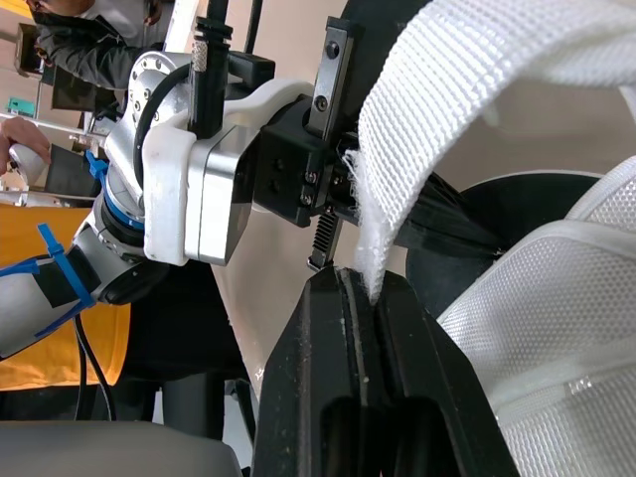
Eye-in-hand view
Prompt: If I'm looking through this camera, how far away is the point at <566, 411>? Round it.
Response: Approximately 10 centimetres.

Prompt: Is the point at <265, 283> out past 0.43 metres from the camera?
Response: No.

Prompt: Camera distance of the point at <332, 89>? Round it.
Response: Approximately 14 centimetres.

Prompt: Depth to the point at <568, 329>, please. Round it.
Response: Approximately 10 centimetres.

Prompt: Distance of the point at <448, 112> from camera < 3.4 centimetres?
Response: No.

